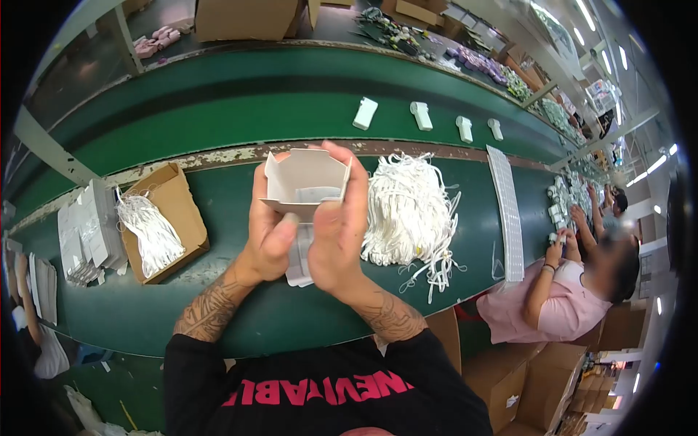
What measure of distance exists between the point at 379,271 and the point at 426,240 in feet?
0.388

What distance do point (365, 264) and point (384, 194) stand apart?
148 millimetres

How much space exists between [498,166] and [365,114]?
51.0 cm

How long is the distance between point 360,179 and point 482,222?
553 mm

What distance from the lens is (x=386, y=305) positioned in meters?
0.283

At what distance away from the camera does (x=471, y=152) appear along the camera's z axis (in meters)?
0.630

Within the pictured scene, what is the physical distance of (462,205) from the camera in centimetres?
55.9

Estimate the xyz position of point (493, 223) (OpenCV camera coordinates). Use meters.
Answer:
(0.474, 0.000, 0.591)

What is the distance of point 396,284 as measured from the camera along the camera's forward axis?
46.5 centimetres

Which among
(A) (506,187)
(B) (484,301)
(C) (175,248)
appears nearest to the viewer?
(C) (175,248)

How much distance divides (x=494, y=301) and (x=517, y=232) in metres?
0.394

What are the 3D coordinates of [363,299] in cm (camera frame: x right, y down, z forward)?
(2.3, 8.8, 24.8)

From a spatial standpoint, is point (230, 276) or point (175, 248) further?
point (175, 248)

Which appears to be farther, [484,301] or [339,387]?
[484,301]

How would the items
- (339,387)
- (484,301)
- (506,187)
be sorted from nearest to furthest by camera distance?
(339,387), (506,187), (484,301)

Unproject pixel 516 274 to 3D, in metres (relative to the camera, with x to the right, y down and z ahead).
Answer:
(0.573, 0.167, 0.561)

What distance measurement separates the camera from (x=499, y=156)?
66.4 cm

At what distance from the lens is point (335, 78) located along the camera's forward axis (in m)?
0.707

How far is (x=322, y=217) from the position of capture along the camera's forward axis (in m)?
0.161

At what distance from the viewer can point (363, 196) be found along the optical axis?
197 mm

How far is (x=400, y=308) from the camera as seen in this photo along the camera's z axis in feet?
1.019

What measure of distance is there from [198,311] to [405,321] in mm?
311
